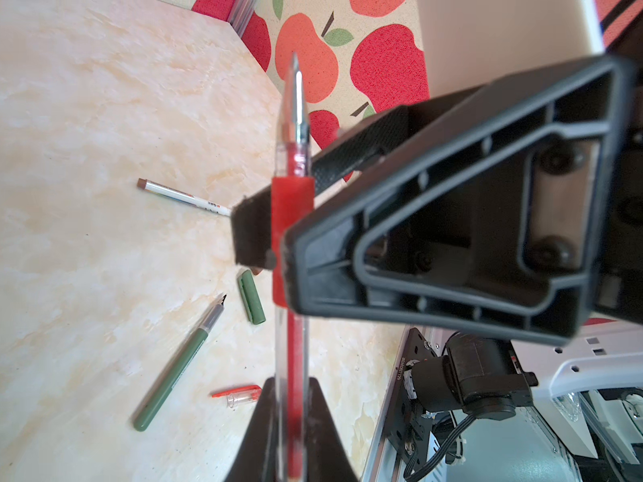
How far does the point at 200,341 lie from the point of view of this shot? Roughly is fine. 23cm
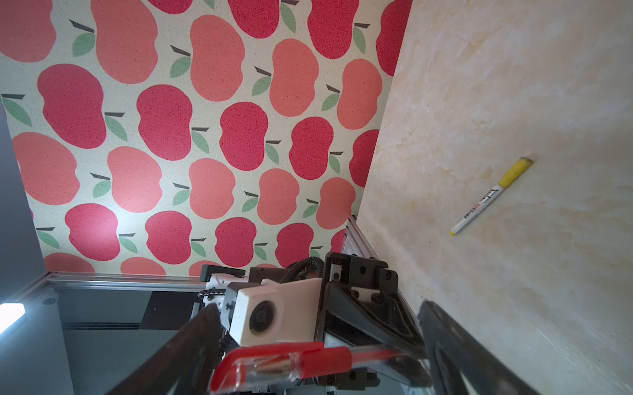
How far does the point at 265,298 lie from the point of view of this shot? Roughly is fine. 16cm
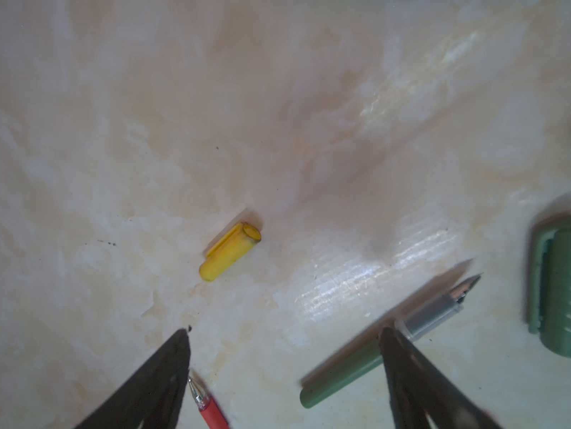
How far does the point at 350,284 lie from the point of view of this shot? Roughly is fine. 13cm
